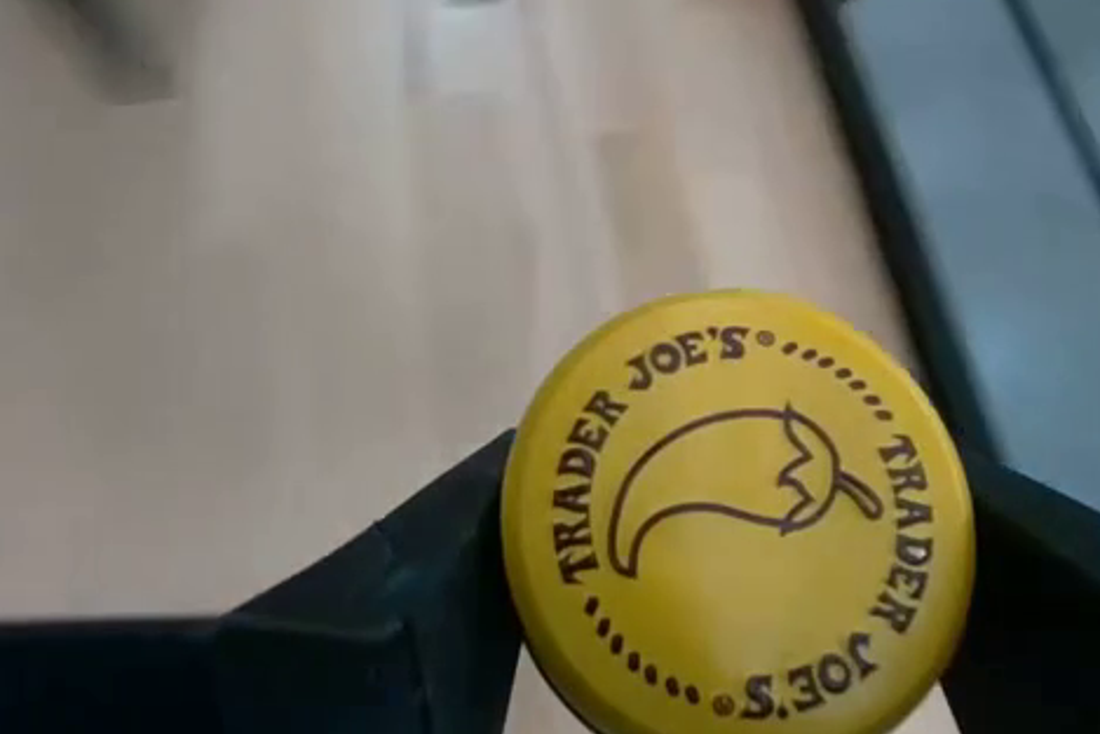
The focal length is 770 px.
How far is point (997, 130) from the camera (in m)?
1.681
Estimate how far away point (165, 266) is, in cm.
32.8
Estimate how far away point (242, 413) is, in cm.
31.2
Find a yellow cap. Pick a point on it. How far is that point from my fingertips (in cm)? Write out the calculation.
Where the fingertips would meet: at (698, 467), depth ≈ 10.9 cm
Yellow cap: at (739, 507), depth ≈ 7.3 cm
Forward = object depth − fingertip depth = 7.3 − 10.9 = -3.6 cm
Right of the fingertips ≈ 0.1 cm
Down from the fingertips ≈ -0.2 cm
Total distance = √(forward² + right² + down²) = √((-3.6)² + 0.1² + (-0.2)²) = 3.6 cm
